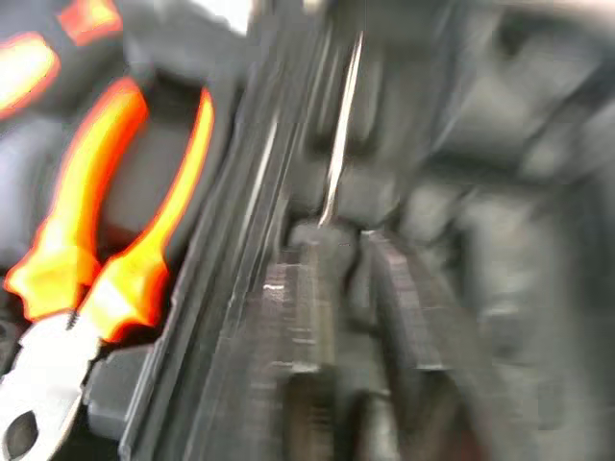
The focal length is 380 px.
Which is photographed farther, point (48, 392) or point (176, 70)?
point (176, 70)

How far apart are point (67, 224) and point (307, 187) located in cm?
7.9

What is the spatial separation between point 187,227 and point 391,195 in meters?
0.081

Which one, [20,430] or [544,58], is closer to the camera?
[20,430]

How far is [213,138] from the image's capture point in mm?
133

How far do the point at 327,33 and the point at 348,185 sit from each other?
6.3 cm

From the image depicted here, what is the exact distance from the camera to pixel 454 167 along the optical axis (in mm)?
157

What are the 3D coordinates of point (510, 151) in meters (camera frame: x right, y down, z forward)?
(0.076, -0.030, 0.141)

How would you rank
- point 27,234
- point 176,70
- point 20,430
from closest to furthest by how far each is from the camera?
point 20,430 < point 27,234 < point 176,70

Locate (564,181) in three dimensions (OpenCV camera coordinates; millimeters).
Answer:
(100, -19, 146)

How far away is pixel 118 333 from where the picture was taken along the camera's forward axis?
0.352 feet

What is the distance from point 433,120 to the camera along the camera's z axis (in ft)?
0.480

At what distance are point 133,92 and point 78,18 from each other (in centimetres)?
4.1

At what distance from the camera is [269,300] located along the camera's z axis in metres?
0.095

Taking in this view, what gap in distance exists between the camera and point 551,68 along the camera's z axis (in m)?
0.153

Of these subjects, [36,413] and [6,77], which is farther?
[6,77]

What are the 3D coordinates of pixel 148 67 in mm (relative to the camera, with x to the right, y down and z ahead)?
(-63, -64, 147)

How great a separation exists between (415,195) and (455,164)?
0.020m

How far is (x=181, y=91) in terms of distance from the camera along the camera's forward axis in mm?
149

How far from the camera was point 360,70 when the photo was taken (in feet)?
0.506

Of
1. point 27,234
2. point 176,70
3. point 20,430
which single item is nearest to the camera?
point 20,430

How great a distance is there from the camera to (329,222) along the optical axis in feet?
0.481

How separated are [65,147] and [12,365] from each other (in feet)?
0.237
